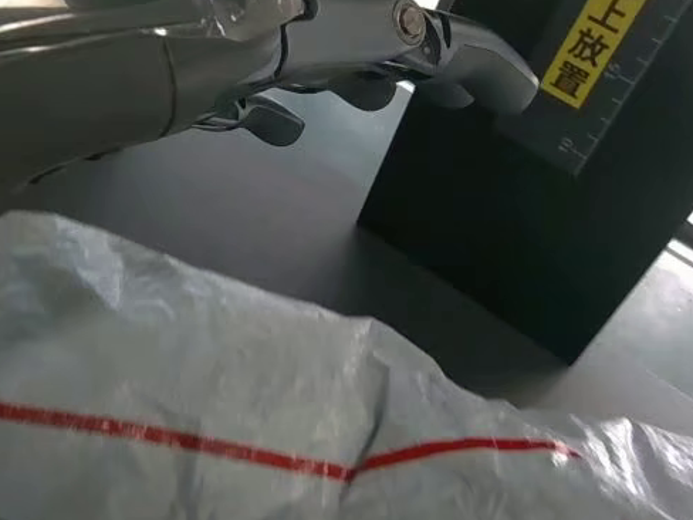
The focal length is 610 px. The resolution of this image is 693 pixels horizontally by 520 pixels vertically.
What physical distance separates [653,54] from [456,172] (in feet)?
0.36

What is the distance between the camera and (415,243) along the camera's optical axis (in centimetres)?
35.0

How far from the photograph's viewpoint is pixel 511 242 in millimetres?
317

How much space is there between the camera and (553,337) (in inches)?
12.63

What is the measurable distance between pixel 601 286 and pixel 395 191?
12.2 centimetres

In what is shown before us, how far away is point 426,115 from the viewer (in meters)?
0.32

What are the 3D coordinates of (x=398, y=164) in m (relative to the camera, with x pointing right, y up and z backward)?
(0.029, 0.054, -0.341)

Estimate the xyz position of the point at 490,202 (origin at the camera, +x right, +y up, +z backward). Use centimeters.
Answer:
(7.5, 3.0, -31.6)

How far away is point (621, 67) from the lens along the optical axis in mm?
264

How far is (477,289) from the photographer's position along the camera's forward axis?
1.102 feet

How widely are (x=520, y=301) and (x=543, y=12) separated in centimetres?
14.5

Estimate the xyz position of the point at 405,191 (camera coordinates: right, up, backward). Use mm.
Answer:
(33, 39, -343)

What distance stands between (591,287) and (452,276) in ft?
0.25

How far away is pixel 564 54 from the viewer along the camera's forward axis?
0.900ft

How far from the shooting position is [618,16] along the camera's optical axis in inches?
10.15

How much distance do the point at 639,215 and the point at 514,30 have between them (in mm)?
105

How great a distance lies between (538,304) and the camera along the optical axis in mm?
319

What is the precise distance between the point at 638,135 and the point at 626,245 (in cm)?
5.2
